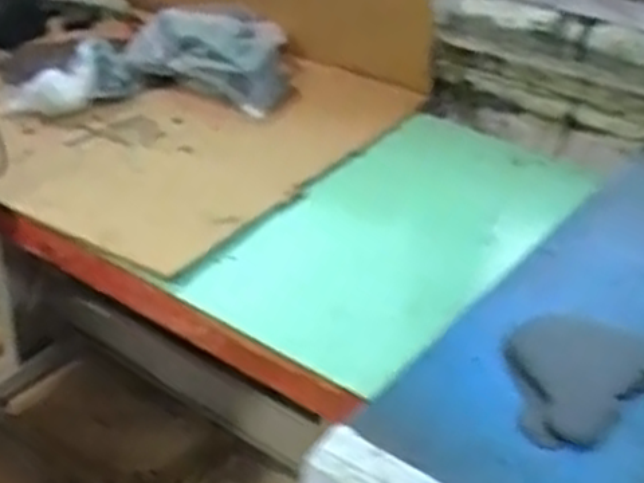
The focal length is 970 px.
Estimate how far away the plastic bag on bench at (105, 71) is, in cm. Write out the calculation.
Endpoints: (8, 94), (285, 94)
Physical size ~ 38.5 cm
Size in the image = 285 - 8 = 277 px
Depth = focal length * physical size / size in the image = 970 * 38.5 / 277 = 134.8 cm
